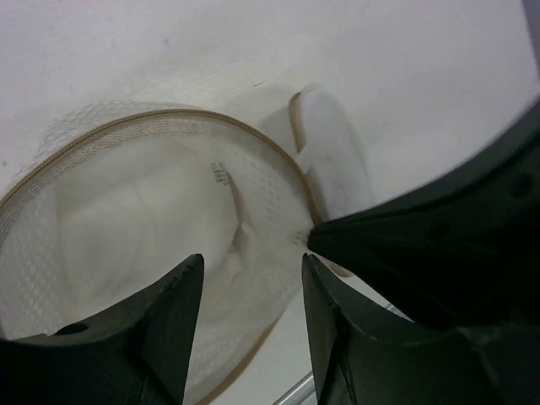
Which is farther out, the point at [20, 211] or the point at [387, 305]? -> Farther: the point at [387, 305]
What distance is the point at [253, 121] from the camera at? -> Roughly 288 millimeters from the viewpoint.
Which is at a greater distance from the camera, the point at [276, 279] or the point at [251, 66]? -> The point at [251, 66] is further away.
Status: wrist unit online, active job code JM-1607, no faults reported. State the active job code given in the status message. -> The active job code is JM-1607.
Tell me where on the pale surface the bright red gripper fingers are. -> The gripper fingers at the bottom of the photo are black, not bright red.
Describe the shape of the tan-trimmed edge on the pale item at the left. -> It is a wide, rounded curve.
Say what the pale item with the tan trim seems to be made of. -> Thin, mesh-like fabric
Which of these is closer to the viewer: the black mass at [439, 245] or the point at [289, 43]? -> That's the black mass at [439, 245].
